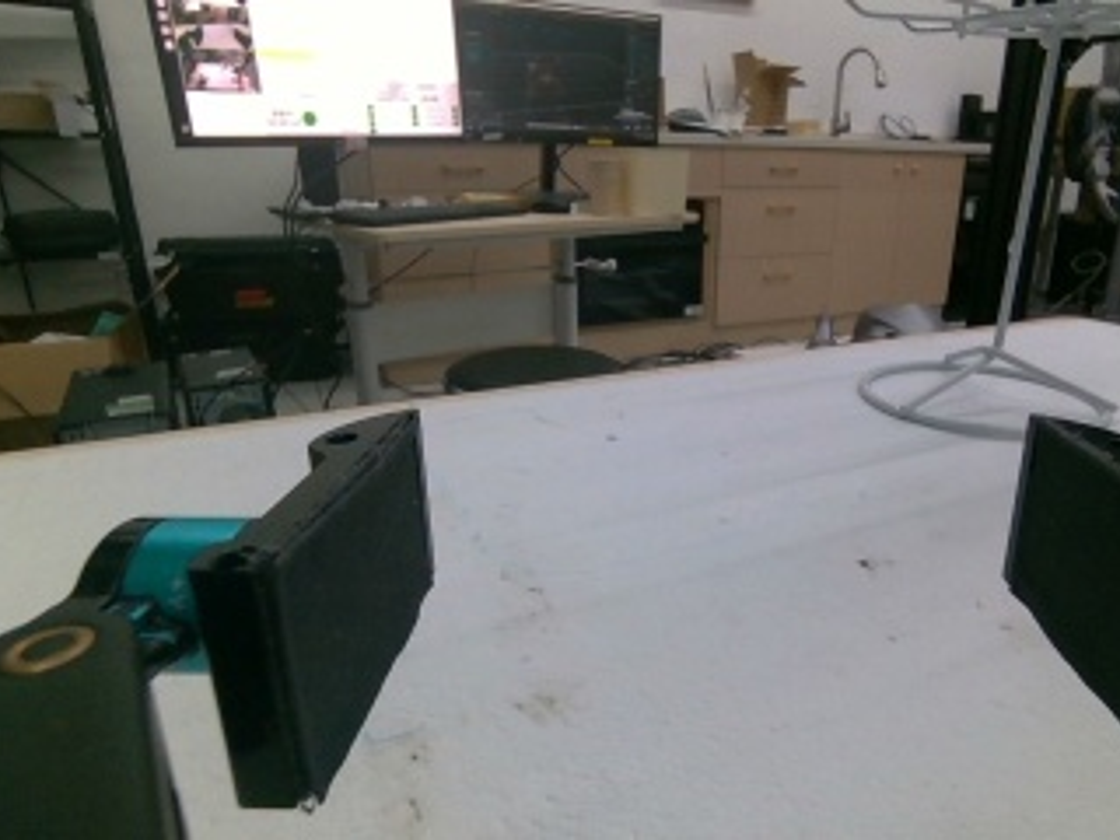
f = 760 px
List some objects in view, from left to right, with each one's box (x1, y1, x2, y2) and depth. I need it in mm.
computer monitor: [147, 0, 462, 147]; 1420 mm
wooden desk: [332, 214, 690, 402]; 2003 mm
computer monitor: [455, 0, 662, 147]; 1716 mm
wooden cabinet: [710, 150, 836, 326]; 2520 mm
cardboard box: [732, 52, 802, 126]; 2651 mm
wooden cabinet: [830, 154, 962, 315]; 2763 mm

